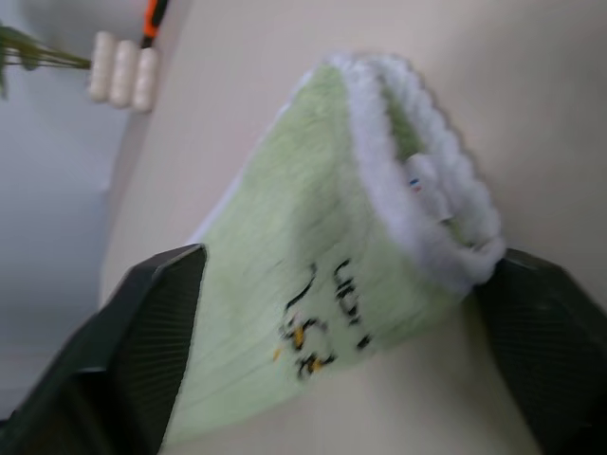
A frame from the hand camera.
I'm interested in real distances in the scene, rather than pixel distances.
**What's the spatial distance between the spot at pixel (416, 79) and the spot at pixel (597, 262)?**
~6.2 cm

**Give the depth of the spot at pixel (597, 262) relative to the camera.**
~7.1 cm

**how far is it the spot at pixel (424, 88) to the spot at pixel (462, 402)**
~7.9 cm

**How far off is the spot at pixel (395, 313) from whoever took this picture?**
~9.0 cm

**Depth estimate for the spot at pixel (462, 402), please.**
~8.4 cm

